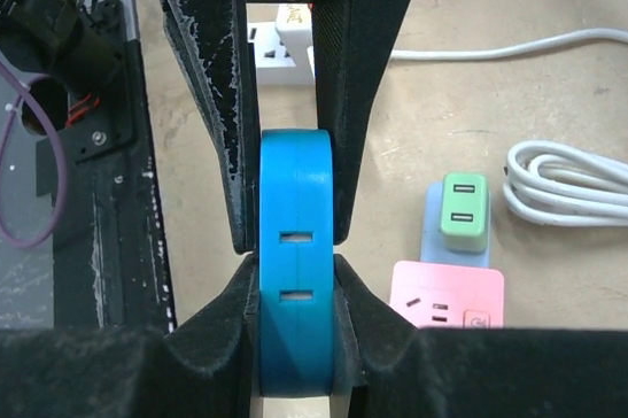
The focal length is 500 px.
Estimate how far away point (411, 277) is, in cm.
27.5
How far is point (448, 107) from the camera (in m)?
0.402
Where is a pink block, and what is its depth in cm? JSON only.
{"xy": [443, 294], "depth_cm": 26.7}
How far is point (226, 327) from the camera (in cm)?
8.1
